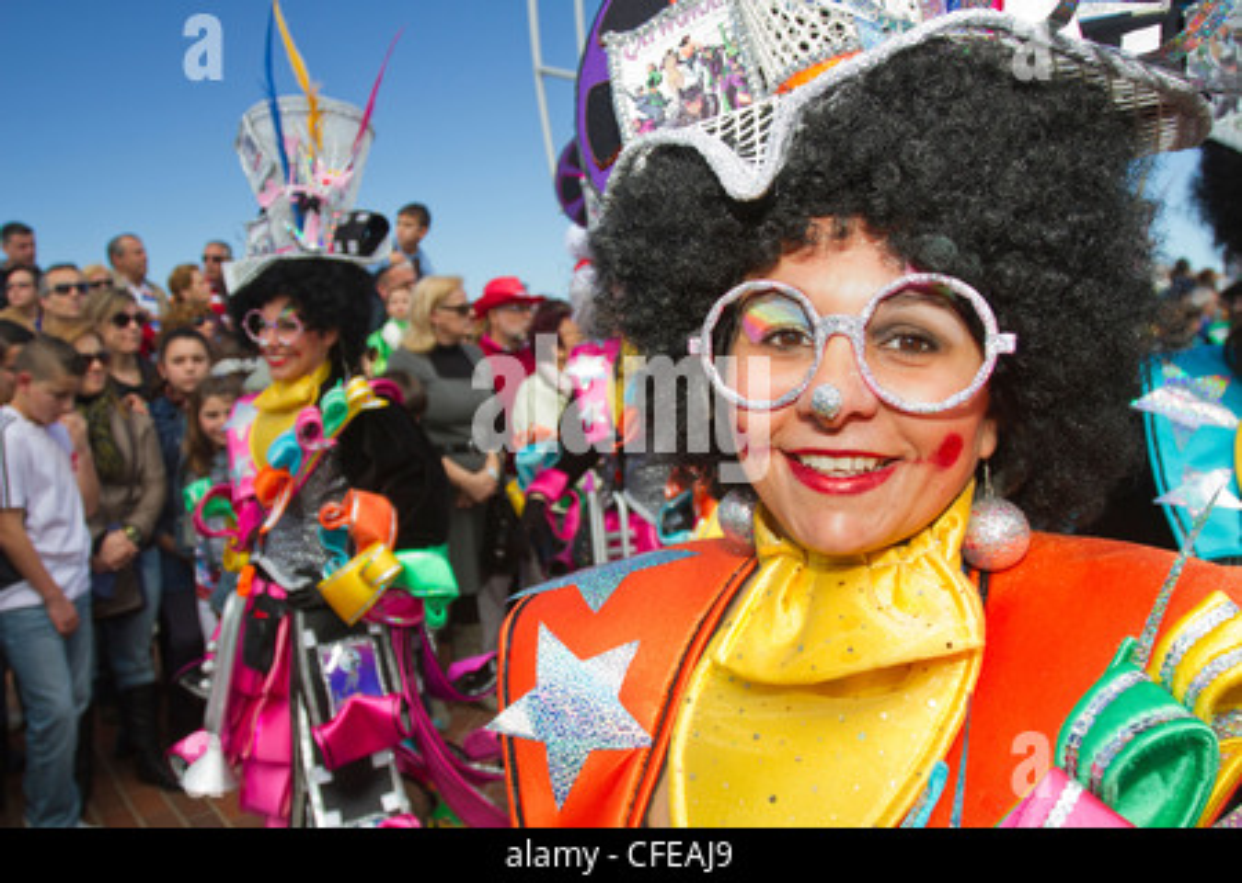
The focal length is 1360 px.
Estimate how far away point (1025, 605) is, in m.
0.69
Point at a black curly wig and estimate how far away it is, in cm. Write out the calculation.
Location: (939, 216)
Endpoints: (614, 177), (1155, 304)
Size in pixels = sqrt((1155 - 614)^2 + (304 - 177)^2) = 556 px
Physical size: about 29.3 cm
Depth = focal length * physical size / size in pixels = 1360 * 29.3 / 556 = 71.7 cm
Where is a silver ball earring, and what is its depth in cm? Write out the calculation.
Location: (994, 531)
Endpoints: (986, 464), (997, 569)
Size in pixels = sqrt((997 - 986)^2 + (569 - 464)^2) = 106 px
Physical size: about 5.4 cm
Depth = focal length * physical size / size in pixels = 1360 * 5.4 / 106 = 69.3 cm
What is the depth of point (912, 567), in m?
0.69
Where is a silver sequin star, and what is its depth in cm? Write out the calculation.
Location: (608, 575)
Endpoints: (520, 594), (694, 553)
Size in pixels = sqrt((694 - 520)^2 + (594 - 553)^2) = 179 px
Physical size: about 10.5 cm
Depth = focal length * physical size / size in pixels = 1360 * 10.5 / 179 = 79.8 cm
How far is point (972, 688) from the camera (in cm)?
66.4
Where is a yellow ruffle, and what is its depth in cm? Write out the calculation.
Location: (832, 685)
Endpoints: (691, 823), (972, 489)
Size in pixels = sqrt((972 - 691)^2 + (823 - 489)^2) = 436 px
Physical size: about 22.0 cm
Depth = focal length * physical size / size in pixels = 1360 * 22.0 / 436 = 68.6 cm
